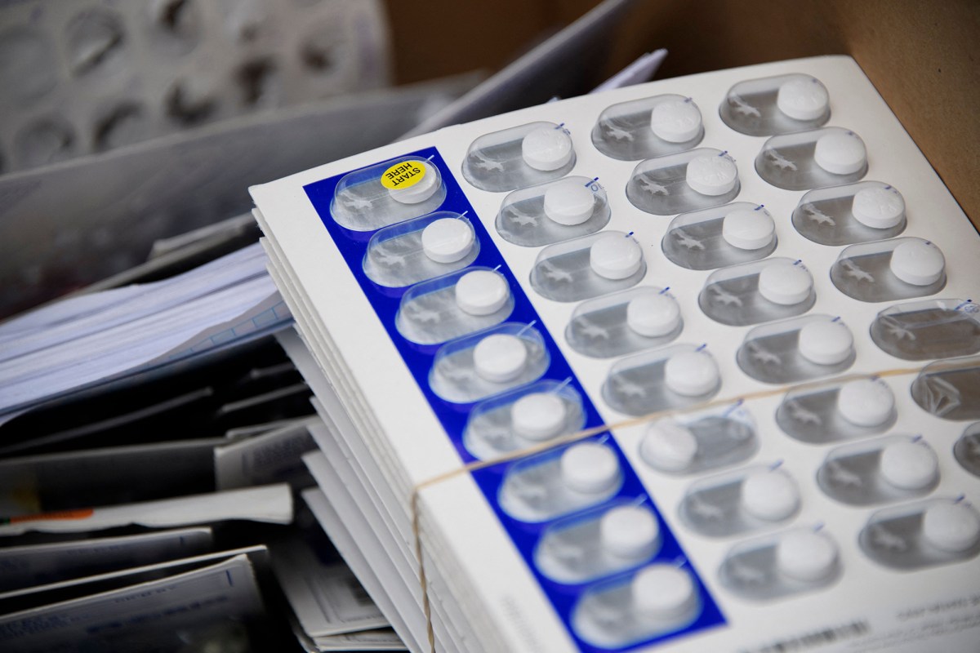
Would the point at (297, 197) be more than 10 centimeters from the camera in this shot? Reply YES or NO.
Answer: YES.
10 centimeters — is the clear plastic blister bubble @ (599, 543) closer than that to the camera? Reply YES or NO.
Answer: NO.
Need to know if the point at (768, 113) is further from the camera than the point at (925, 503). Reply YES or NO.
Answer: YES.
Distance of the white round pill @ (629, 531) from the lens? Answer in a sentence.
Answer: The image puts the white round pill @ (629, 531) at a depth of 20.6 centimeters.
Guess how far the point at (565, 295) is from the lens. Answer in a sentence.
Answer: The point at (565, 295) appears at a camera distance of 23.2 centimeters.
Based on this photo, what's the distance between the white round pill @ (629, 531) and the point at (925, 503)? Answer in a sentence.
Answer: The Euclidean distance from the white round pill @ (629, 531) to the point at (925, 503) measures 4.6 centimeters.
